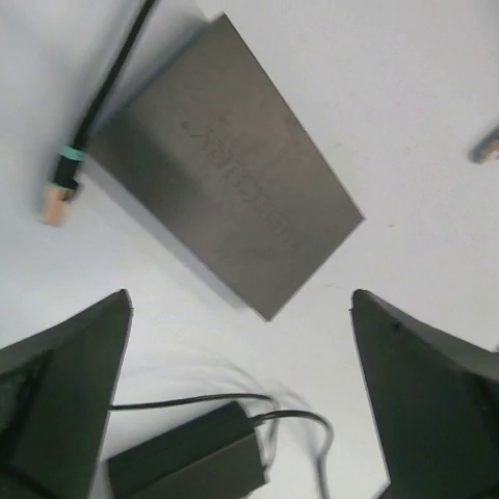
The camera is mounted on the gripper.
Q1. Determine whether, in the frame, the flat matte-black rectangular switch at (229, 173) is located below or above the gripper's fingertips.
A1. Above.

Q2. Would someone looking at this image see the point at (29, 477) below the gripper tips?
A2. Yes.

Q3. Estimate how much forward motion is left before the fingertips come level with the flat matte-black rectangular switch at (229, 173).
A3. 10.2 cm.

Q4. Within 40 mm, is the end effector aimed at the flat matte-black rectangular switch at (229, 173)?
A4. Yes.

